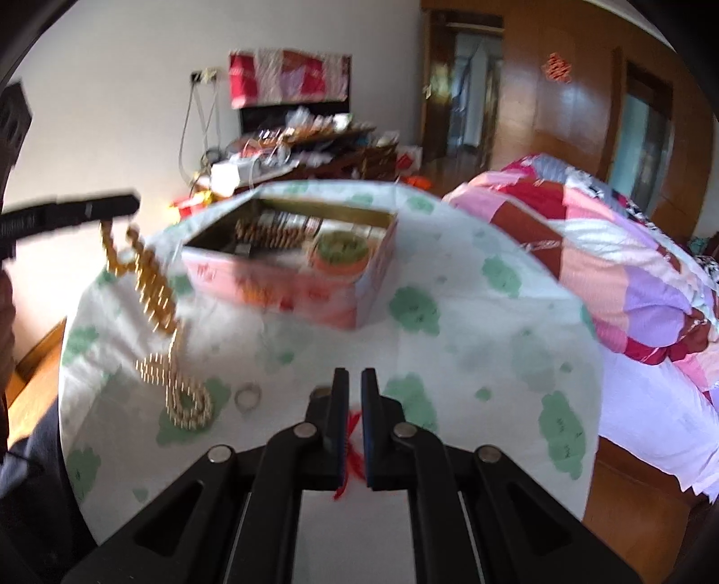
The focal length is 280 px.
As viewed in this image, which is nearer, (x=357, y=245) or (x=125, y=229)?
(x=357, y=245)

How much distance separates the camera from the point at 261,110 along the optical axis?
1227 millimetres

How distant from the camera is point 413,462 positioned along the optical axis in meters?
0.066

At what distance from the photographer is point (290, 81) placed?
1187mm

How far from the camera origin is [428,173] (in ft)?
8.759

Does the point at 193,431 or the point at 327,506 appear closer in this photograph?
the point at 327,506

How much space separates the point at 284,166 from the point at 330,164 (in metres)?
0.361

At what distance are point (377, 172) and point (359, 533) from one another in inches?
81.88

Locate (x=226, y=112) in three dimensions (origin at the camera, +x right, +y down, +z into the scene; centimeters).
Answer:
(-70.6, -109.6, 115.4)

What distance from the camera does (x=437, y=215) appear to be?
14.74 inches

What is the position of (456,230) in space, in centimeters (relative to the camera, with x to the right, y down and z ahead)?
(14.2, -10.3, 34.4)

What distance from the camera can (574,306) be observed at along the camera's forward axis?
0.226 meters

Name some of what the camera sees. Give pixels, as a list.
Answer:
- strand (153, 288)
- small silver ring (248, 398)

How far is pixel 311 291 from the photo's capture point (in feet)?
0.685

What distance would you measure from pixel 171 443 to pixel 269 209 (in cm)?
30.8

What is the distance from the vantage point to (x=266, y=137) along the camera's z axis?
1273 mm

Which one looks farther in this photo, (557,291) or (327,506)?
(557,291)

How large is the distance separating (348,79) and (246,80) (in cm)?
84.3
